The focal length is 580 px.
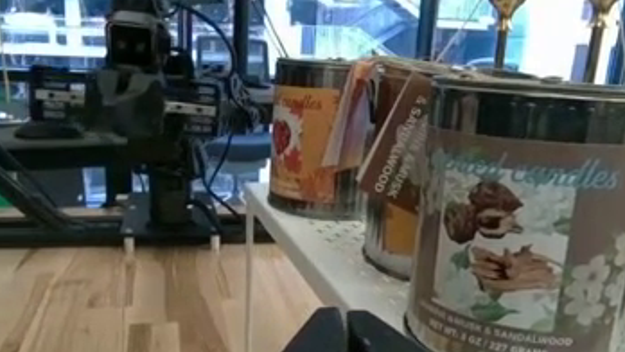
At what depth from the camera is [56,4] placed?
3.394 m

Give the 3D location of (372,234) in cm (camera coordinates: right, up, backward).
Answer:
(2.8, -2.8, -27.5)

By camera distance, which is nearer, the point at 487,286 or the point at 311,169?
the point at 487,286

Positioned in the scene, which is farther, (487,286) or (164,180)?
(164,180)

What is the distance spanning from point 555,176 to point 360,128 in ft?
0.441

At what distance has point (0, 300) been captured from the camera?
1.816 feet

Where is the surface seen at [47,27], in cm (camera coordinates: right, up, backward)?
(-154.3, 85.9, -340.8)

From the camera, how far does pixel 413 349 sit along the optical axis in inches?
3.31

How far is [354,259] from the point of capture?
0.283m

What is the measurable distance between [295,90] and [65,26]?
348.7cm

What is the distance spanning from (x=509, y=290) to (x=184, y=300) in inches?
18.26

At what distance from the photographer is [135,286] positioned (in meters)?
0.608

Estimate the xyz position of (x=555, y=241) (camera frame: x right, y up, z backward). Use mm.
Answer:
(67, -18, -161)

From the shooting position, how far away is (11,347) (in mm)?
469

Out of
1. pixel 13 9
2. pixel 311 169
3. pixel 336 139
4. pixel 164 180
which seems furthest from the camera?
pixel 13 9

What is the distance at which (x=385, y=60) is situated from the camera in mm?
280

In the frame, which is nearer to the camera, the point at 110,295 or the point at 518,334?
the point at 518,334

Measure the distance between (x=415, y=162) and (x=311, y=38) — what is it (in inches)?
145.56

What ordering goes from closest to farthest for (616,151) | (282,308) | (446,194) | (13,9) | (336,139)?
(616,151)
(446,194)
(336,139)
(282,308)
(13,9)

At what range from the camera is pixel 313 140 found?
1.132 feet

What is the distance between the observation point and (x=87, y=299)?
1.873 ft

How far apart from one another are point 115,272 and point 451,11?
12.134ft

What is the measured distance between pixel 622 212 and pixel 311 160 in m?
0.204
